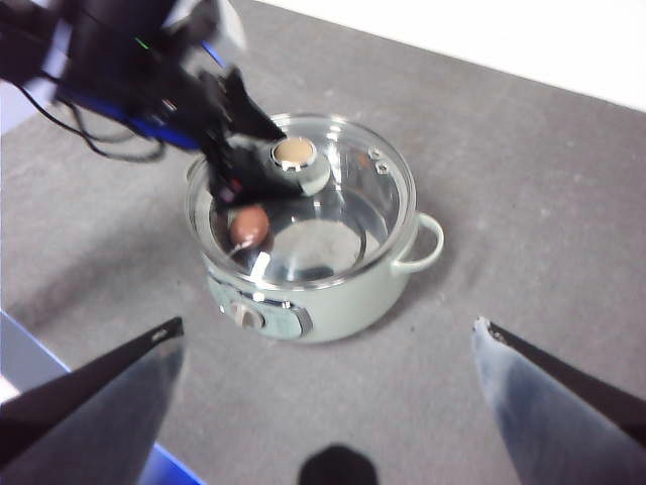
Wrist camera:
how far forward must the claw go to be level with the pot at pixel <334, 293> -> 10.4 inches
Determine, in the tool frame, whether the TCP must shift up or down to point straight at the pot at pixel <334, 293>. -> down
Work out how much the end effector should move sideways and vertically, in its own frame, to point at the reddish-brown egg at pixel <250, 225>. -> left by 3.7 inches, down by 4.1 inches
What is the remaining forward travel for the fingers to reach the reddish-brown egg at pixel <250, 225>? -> 15.4 inches
